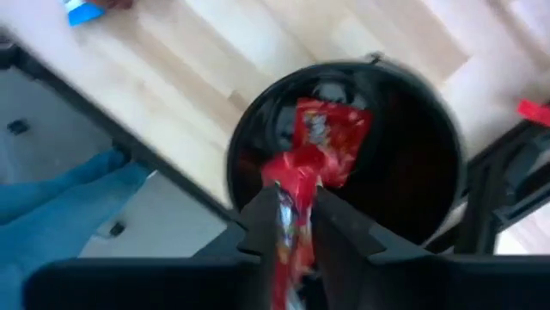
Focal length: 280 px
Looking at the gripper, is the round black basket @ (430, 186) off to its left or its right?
Right.
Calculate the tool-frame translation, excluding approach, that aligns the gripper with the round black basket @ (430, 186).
95 mm to the right and 31 mm down.
